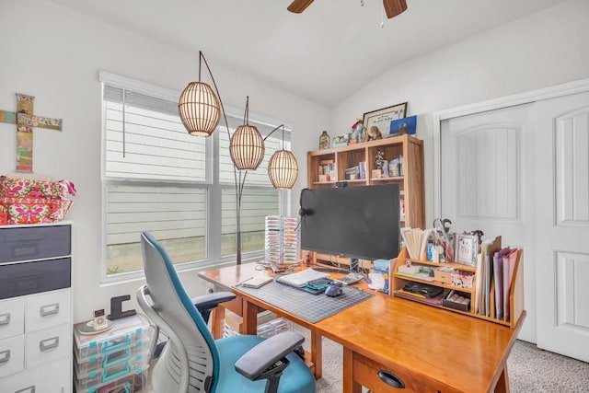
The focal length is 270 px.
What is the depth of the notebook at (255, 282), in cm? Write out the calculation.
Edges: (241, 284), (272, 278)
Actual size: about 18.6 cm
Size in pixels = sqrt((272 - 241)^2 + (284 - 278)^2) = 32 px
Depth = focal length * actual size / size in pixels = 270 * 18.6 / 32 = 156.9 cm
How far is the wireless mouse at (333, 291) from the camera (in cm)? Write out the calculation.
Edges: (324, 292), (343, 292)
Actual size: about 9.4 cm
Size in pixels = 343 - 324 = 19 px
Depth = focal length * actual size / size in pixels = 270 * 9.4 / 19 = 133.6 cm
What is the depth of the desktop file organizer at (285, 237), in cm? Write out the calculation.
Edges: (283, 216), (283, 264)
Actual size: about 36.2 cm
Size in pixels = 264 - 216 = 48 px
Depth = focal length * actual size / size in pixels = 270 * 36.2 / 48 = 203.6 cm
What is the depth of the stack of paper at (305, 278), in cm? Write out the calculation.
Edges: (276, 280), (328, 275)
Actual size: about 31.2 cm
Size in pixels = sqrt((328 - 276)^2 + (280 - 275)^2) = 52 px
Depth = focal length * actual size / size in pixels = 270 * 31.2 / 52 = 162.0 cm
